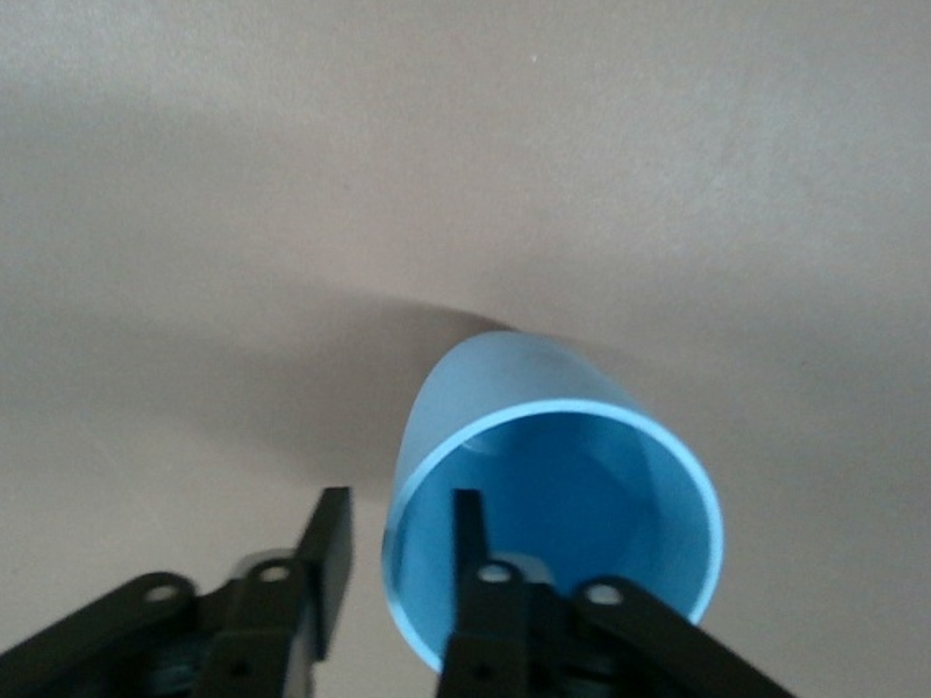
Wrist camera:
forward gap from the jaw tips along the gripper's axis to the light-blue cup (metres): 0.03
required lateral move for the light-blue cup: right
